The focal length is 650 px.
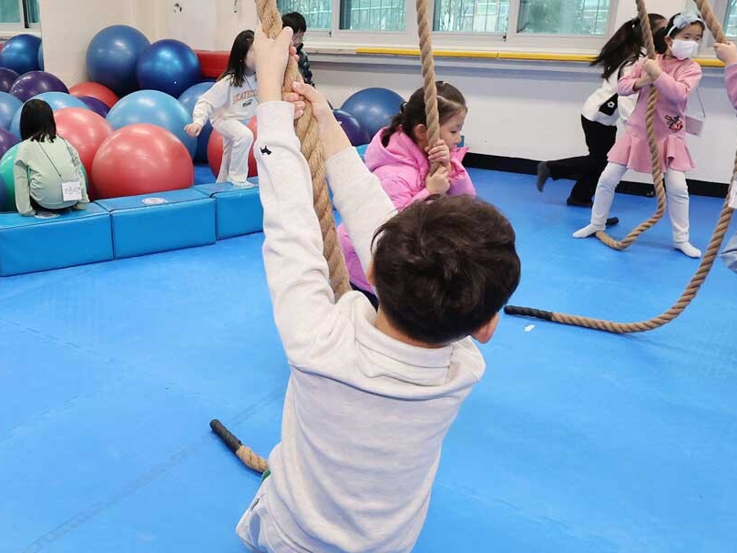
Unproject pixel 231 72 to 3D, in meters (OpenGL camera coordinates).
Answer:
(-0.88, 1.31, -4.08)

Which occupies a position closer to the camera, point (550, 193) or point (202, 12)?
point (550, 193)

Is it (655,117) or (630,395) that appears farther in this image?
(655,117)

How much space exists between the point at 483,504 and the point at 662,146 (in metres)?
2.95

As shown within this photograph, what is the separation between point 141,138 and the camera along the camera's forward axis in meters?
3.94

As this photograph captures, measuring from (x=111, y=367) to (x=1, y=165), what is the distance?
190cm

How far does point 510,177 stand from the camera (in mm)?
5907

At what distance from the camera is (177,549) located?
1567mm

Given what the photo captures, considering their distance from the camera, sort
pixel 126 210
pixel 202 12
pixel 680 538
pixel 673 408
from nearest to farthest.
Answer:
pixel 680 538 → pixel 673 408 → pixel 126 210 → pixel 202 12

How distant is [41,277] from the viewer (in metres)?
3.22

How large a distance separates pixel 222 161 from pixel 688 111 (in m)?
3.01

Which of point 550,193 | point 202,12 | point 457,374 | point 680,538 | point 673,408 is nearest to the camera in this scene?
point 457,374

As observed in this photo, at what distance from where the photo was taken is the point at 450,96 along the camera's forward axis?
6.67 ft

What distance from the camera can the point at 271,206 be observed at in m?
1.07

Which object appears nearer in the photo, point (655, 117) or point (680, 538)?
point (680, 538)

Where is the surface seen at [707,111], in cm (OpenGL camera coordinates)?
(269, 131, -501)

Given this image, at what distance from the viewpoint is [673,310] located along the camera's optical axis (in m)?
2.61

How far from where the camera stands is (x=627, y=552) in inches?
63.7

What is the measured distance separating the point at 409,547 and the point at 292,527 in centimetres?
22

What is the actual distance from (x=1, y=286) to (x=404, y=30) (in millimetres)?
4661

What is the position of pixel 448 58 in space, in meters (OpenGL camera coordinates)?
(0.75, 2.05, -5.94)

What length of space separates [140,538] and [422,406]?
95 centimetres

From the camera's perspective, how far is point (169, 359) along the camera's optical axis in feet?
8.03
